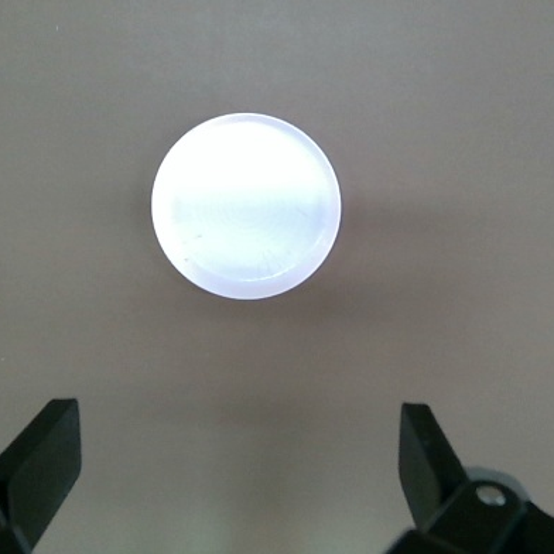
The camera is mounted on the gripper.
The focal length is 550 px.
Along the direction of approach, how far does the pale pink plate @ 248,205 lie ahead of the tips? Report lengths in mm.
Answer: Approx. 393 mm.
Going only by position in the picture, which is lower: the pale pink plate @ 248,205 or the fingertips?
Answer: The fingertips.
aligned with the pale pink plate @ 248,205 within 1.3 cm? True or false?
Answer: False.
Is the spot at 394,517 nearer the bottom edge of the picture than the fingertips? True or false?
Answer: True.
